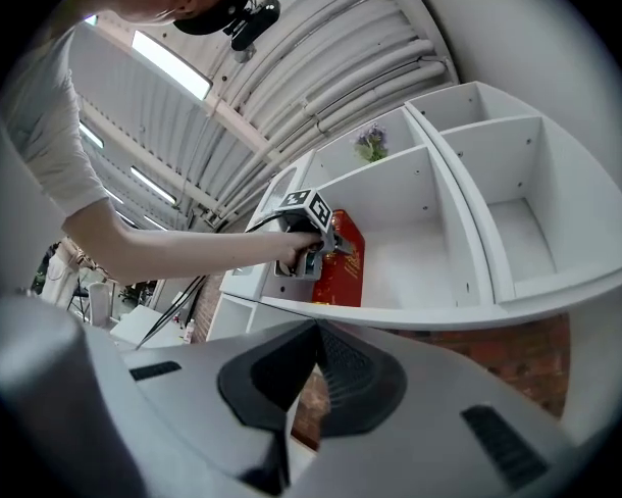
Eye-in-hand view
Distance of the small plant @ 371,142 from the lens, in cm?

Approximately 41.8 cm.

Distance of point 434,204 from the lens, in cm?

Approximately 34.0 cm.

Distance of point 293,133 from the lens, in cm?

Approximately 118.0 cm.

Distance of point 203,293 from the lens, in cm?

Approximately 198.2 cm.

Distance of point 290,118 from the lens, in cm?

Approximately 129.4 cm.

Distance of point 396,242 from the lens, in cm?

Approximately 43.9 cm.

